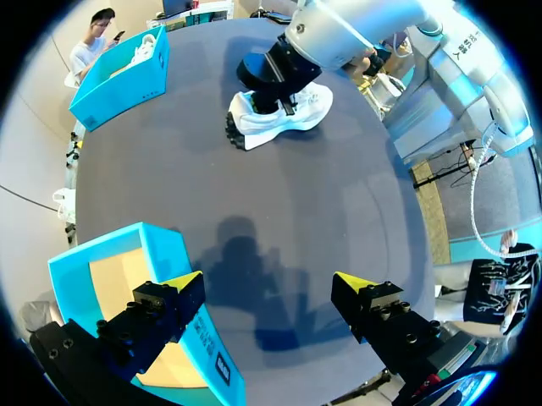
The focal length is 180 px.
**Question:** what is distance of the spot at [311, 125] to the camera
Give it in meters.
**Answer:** 0.387

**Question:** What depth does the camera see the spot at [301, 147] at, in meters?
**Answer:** 0.390

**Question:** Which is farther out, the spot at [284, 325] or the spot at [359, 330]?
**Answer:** spot at [284, 325]

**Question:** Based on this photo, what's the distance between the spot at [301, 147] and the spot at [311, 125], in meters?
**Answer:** 0.063

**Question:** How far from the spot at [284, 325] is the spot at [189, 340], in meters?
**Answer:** 0.201

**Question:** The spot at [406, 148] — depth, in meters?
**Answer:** 0.662

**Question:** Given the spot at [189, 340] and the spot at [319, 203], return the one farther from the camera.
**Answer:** spot at [319, 203]

